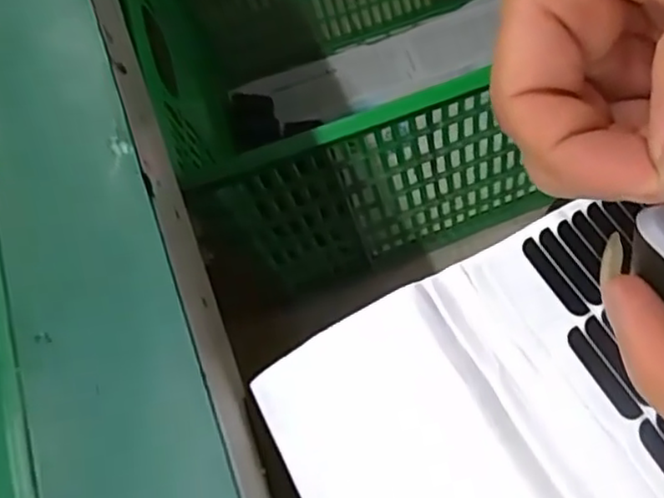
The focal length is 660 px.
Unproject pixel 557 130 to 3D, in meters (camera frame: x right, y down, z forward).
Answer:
(0.050, -0.026, 0.138)

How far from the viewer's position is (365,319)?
24.9 centimetres

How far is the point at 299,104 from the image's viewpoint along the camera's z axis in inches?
43.33

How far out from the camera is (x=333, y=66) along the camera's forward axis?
1.136 metres

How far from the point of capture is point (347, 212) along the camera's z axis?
84.0 centimetres

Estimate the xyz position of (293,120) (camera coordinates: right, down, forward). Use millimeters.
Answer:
(-57, -210, 1079)

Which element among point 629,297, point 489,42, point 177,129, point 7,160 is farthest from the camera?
point 489,42

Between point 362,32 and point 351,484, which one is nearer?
point 351,484

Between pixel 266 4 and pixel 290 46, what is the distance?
9.6cm

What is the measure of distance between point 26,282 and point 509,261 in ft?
0.574

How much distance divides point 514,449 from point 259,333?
2.507ft

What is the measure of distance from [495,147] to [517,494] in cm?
63.5

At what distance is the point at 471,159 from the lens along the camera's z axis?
81.4cm

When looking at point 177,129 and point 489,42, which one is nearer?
point 177,129

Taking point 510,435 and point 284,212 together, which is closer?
point 510,435

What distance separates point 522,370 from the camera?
24.5 centimetres

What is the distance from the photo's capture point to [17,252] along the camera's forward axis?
0.263 meters

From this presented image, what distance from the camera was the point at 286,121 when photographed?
3.533 feet

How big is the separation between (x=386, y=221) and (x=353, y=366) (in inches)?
25.13

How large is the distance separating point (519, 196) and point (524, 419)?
0.757 m

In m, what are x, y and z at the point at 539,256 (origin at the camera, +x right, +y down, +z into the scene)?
(0.086, 0.003, 0.266)

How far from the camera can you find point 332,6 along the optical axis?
3.565ft

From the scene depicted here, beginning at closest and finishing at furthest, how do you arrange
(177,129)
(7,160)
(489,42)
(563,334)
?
(563,334), (7,160), (177,129), (489,42)
